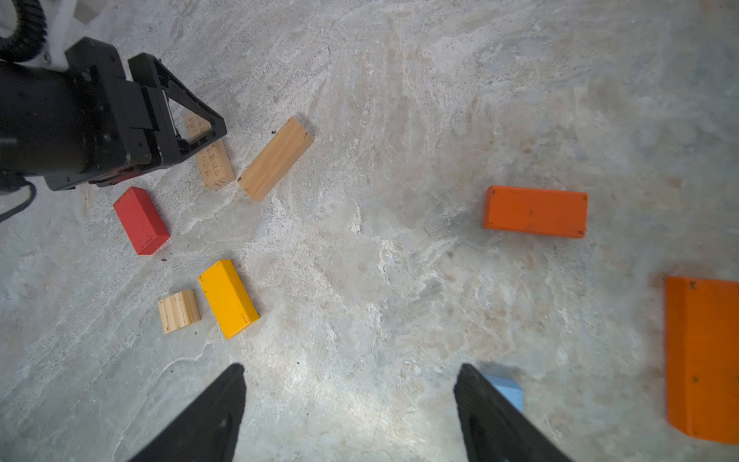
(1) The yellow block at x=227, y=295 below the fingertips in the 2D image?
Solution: No.
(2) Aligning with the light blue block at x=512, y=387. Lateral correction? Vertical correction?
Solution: Right by 0.111 meters, down by 0.086 meters.
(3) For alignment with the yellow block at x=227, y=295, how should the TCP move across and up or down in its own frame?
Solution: Left by 0.114 meters, down by 0.064 meters.
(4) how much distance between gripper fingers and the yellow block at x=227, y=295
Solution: 0.177 meters.
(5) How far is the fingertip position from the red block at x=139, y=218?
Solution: 0.273 meters.
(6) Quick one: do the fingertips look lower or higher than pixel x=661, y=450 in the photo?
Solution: Higher.
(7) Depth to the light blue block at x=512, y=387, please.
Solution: 0.182 meters.
